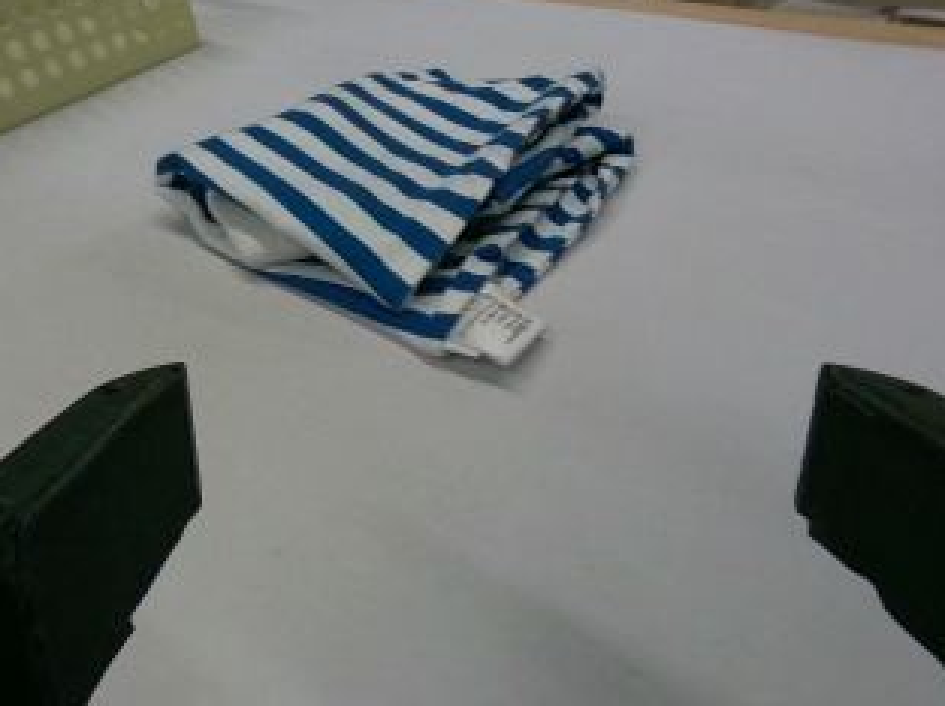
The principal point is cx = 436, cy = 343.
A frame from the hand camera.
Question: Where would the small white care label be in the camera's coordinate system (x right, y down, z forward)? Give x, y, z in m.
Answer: 0.018, -0.004, 0.198

